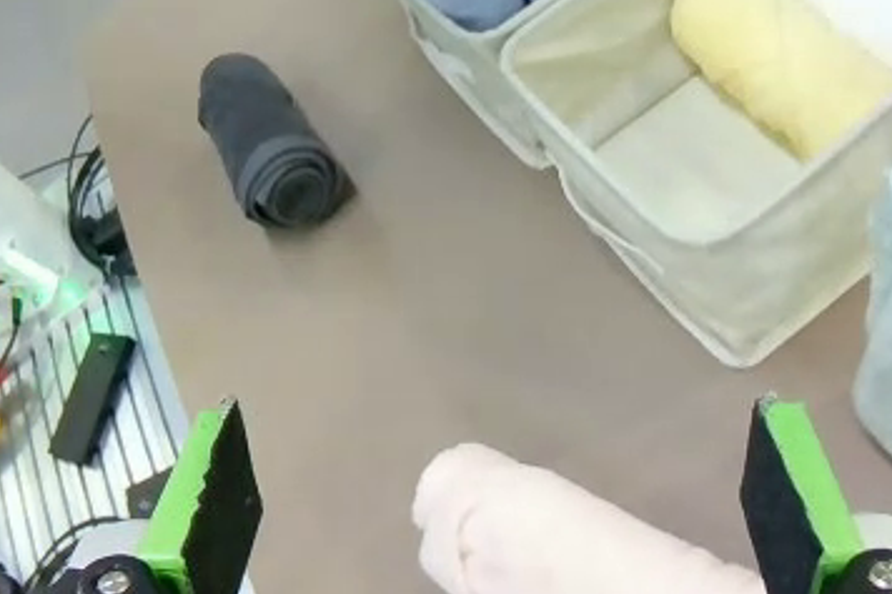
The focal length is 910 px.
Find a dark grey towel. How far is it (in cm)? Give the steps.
Location: (291, 184)
Opposite edges: (225, 171), (305, 115)
Apparent span = √((305 - 225)² + (171 - 115)²) = 98 px
Real span ≈ 8.0 cm
Depth = focal length × real span / apparent span = 910 × 8.0 / 98 = 74.3 cm
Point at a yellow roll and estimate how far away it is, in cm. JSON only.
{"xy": [805, 81], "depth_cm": 55.2}
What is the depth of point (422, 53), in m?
0.82
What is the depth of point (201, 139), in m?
0.86
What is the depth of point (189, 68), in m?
0.95
